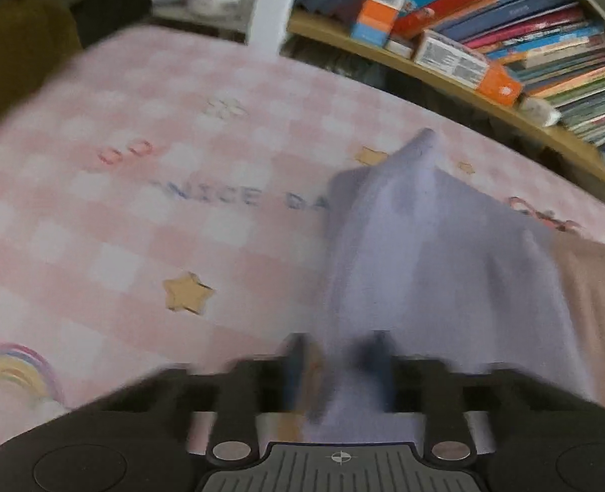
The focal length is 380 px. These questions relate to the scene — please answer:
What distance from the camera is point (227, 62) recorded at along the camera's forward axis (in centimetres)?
37.4

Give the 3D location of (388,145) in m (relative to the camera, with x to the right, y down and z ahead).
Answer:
(0.079, -0.094, 0.337)

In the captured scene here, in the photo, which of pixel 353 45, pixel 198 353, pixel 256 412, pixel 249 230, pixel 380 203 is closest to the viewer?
pixel 256 412

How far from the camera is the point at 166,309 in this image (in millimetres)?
188

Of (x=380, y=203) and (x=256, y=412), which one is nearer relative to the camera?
(x=256, y=412)

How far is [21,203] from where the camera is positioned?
0.201m

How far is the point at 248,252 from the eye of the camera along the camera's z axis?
0.733 ft

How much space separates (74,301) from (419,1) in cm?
48.5

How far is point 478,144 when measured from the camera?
1.301 feet

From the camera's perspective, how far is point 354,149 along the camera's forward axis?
31.8 centimetres

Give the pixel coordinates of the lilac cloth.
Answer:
[422, 256]

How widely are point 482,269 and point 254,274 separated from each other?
0.134 meters

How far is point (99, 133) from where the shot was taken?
0.849 feet

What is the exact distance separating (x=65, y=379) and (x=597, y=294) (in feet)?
1.098

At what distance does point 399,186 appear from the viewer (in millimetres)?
214

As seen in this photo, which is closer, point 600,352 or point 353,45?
point 600,352

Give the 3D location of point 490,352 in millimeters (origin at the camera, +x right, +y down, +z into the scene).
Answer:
(96, 56, 172)

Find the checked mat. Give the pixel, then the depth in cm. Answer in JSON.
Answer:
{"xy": [91, 231], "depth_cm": 20.4}

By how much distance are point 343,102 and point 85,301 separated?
0.305 metres
